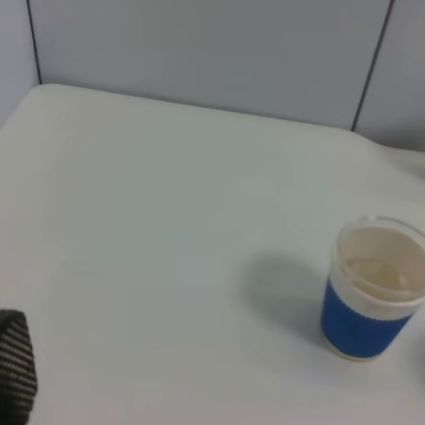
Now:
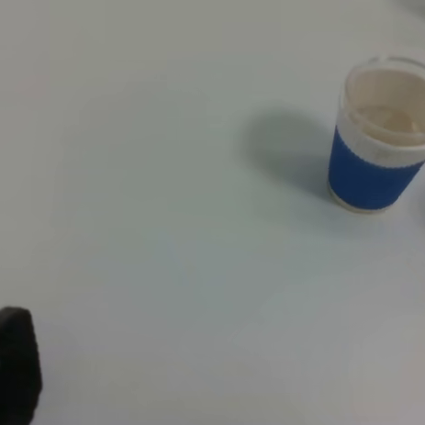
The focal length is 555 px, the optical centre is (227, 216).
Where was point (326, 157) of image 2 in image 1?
[318, 301]
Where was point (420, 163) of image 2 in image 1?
[408, 317]
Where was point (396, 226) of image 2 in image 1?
[386, 376]
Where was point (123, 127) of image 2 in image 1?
[125, 261]
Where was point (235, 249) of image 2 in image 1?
[226, 392]
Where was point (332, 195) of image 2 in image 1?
[325, 341]
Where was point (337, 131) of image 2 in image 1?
[329, 282]
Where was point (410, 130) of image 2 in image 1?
[398, 285]
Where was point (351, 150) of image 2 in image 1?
[342, 301]
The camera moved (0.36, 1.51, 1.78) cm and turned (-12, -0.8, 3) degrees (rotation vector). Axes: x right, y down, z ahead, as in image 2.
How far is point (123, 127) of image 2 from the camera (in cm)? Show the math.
Match in image 1: (125, 261)
Lens distortion: small
Corrected for the turn = (125, 261) rotated by (12, 0.8, -3) degrees = (132, 149)
Disparity in y = 149 − 127 = 22 px
Pixels from centre = 149 − 216 = -67 px
Depth = (focal length × move down − pixels from centre × move ahead) / disparity = (555 × 1.51 − (-67) × 1.78) / 22 = (838.05 − (-119.26)) / 22 = 957.31 / 22 = 43.5 cm
